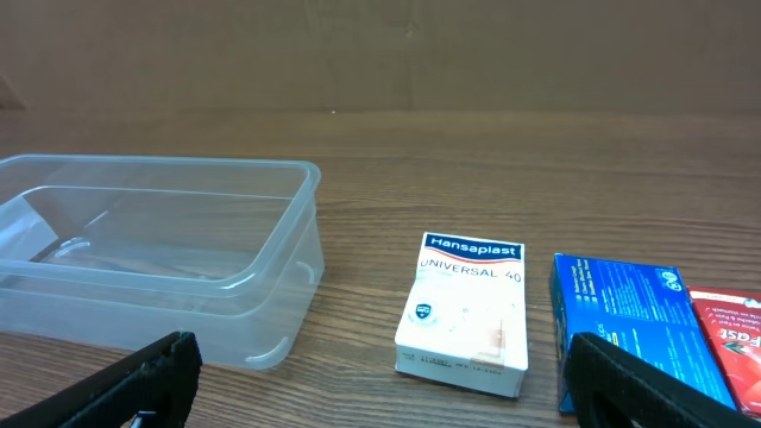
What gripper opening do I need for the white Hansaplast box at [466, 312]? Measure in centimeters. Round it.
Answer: 8 cm
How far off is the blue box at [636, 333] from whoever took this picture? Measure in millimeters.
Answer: 232 mm
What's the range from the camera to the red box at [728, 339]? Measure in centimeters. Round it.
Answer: 22 cm
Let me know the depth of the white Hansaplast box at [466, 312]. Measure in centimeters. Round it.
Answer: 25 cm
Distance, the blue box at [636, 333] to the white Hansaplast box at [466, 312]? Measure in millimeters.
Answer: 102 mm
